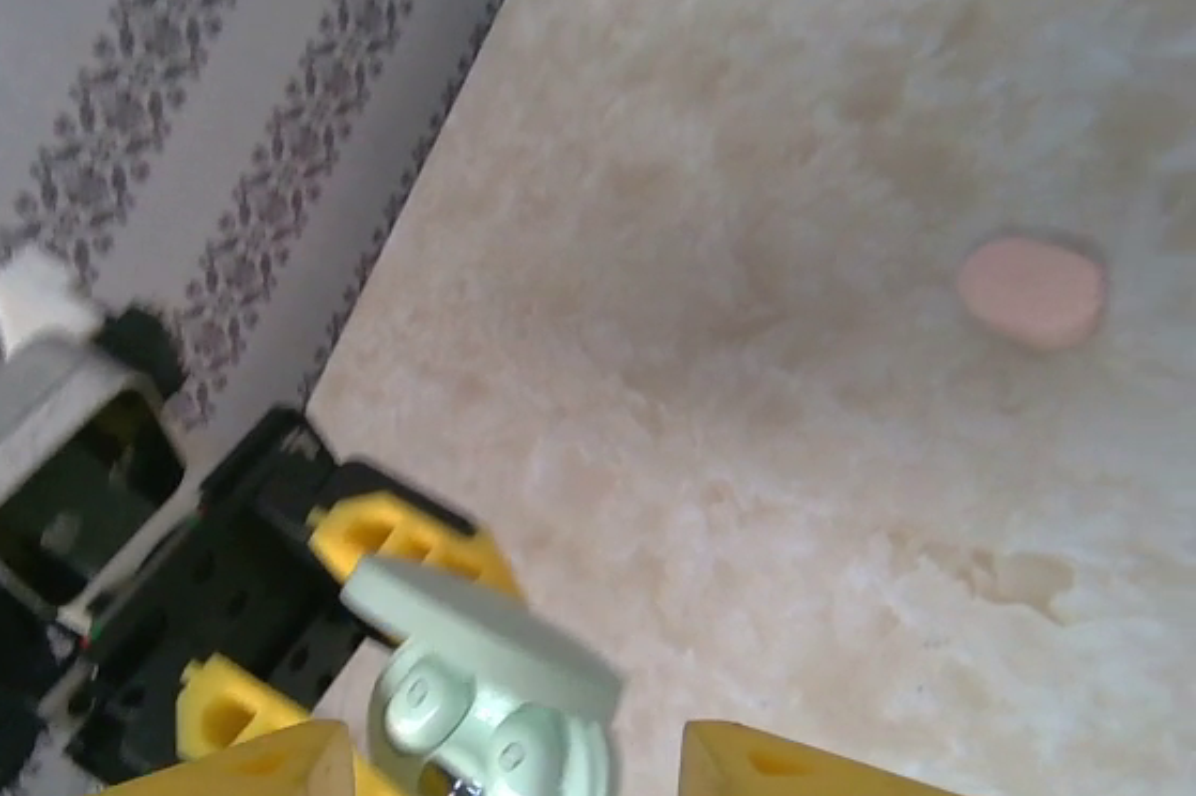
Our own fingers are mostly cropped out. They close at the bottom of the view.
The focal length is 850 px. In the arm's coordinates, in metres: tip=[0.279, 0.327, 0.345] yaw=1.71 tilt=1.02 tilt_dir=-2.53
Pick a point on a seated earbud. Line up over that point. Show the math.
Seated earbud: at (433, 700)
Where the gripper would land: (1001, 794)
Error right in the picture ~ -0.061 m
Error up in the picture ~ 0.017 m
Picture right, in the arm's axes = (cos(yaw), sin(yaw)) = (cos(1.71), sin(1.71)) = (-0.139, 0.990)
Picture up, in the arm's axes = (-sin(yaw), cos(yaw)) = (-0.990, -0.139)
Move = error right * picture right + error up * picture up = -0.061 * (-0.139, 0.990) + 0.017 * (-0.990, -0.139) = (-0.008, -0.063) m
New position = tip + move = (0.279, 0.327) + (-0.008, -0.063) = (0.271, 0.264) m
Distance to move = sqrt((-0.008)**2 + (-0.063)**2) = 0.064 m
Already lined up (within 0.02 m)? 0.064 >= 0.02, so no
